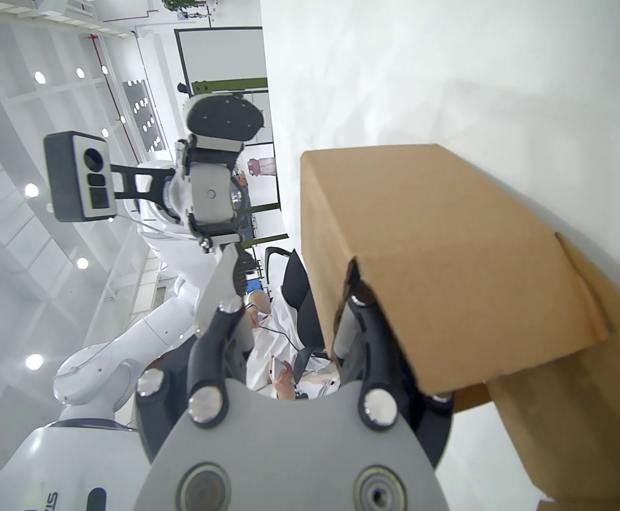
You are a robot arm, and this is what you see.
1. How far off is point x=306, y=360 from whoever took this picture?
Its depth is about 731 mm.
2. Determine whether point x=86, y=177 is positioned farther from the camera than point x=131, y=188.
Nope.
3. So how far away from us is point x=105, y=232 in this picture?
4768 mm.
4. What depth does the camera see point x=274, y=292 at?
Roughly 1135 mm.
